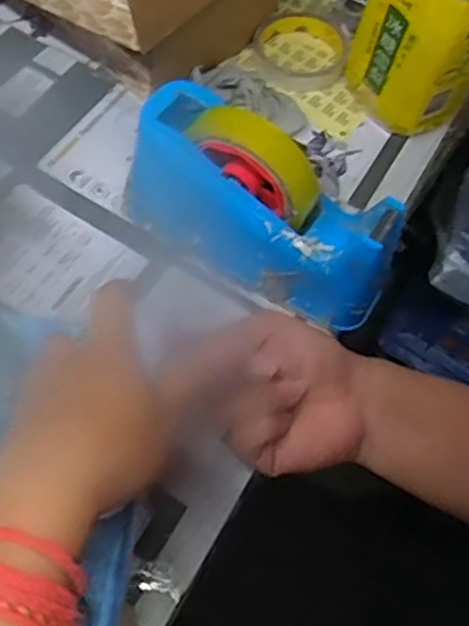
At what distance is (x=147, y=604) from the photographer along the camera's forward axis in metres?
0.426

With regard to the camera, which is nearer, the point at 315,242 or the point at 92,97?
the point at 315,242

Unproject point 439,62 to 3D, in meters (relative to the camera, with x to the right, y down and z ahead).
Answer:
(0.160, -0.197, 0.529)

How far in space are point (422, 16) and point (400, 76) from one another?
0.206 feet

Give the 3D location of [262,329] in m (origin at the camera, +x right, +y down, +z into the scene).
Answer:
(0.015, 0.007, 0.388)

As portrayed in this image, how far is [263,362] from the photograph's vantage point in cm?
38.8

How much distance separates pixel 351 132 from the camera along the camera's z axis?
0.607 metres

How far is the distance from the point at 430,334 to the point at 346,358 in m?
0.506

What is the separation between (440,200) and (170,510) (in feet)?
1.532

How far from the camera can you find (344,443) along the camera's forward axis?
0.401 metres

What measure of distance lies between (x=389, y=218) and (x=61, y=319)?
23.5 centimetres

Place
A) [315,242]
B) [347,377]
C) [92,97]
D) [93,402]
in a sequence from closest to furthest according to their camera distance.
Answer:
[93,402], [347,377], [315,242], [92,97]

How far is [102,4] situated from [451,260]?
0.390 m

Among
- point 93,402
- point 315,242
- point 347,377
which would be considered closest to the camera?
point 93,402

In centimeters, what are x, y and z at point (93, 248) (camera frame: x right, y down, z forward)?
(-10.9, -5.0, 52.0)

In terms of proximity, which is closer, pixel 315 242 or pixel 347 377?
pixel 347 377

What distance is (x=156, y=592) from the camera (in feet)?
1.407

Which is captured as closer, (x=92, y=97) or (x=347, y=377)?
(x=347, y=377)

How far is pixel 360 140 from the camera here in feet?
1.978

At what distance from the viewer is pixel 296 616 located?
654mm

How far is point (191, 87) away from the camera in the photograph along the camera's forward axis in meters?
0.462

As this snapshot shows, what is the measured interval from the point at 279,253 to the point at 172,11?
20.3cm

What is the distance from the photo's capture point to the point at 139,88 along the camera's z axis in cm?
58.6
